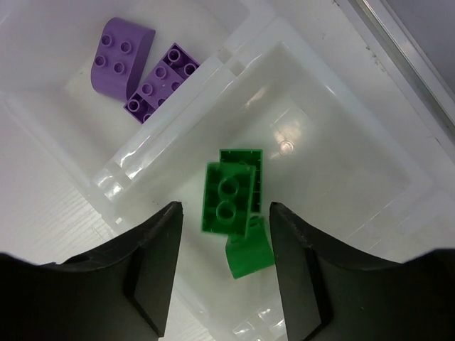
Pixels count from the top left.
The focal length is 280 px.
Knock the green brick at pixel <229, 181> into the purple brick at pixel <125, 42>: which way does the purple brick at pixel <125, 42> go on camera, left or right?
left
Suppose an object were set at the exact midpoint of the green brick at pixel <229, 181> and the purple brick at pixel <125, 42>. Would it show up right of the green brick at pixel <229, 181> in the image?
no
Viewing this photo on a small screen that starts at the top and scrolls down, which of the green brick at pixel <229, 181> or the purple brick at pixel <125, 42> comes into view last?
the green brick
